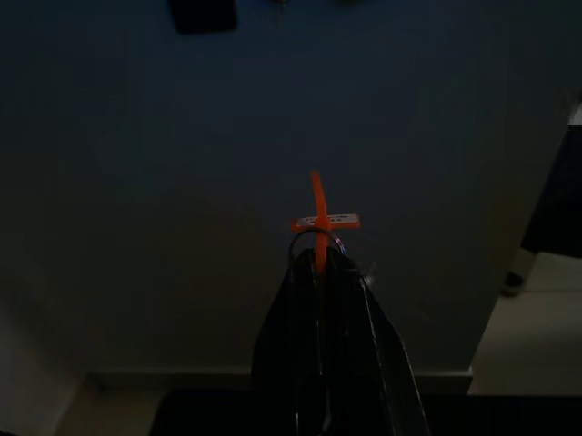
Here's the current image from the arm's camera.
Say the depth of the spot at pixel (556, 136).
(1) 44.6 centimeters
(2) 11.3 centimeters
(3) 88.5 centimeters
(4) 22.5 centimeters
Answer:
(1)
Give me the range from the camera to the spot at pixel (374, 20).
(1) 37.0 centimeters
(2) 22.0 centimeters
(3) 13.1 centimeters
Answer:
(1)
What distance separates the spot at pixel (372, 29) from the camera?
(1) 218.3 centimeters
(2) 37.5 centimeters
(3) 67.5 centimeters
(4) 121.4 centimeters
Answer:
(2)
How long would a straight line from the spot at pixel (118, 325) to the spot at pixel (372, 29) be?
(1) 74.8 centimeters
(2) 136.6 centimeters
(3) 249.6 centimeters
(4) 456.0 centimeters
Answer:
(1)
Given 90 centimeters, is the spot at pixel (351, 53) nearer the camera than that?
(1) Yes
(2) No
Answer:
(1)
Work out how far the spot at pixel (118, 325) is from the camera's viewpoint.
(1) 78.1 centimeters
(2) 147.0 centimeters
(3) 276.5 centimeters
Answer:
(1)
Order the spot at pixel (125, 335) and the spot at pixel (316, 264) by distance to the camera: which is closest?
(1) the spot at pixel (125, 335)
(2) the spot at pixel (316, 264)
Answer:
(2)
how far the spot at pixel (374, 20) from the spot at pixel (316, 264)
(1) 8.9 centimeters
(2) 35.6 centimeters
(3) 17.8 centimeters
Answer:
(2)
